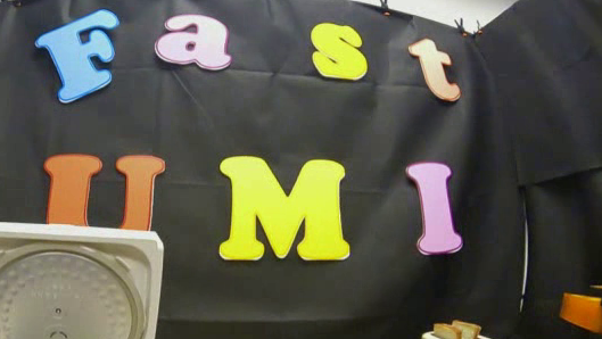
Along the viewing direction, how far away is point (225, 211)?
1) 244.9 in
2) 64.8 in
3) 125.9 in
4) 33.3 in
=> 4
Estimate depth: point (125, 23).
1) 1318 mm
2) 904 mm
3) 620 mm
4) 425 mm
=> 2
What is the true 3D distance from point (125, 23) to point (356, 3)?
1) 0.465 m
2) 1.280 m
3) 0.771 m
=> 3
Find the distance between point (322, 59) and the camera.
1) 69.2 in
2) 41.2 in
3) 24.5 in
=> 2
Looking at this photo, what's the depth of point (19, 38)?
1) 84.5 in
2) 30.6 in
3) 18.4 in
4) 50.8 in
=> 2
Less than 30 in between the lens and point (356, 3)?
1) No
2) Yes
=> 1
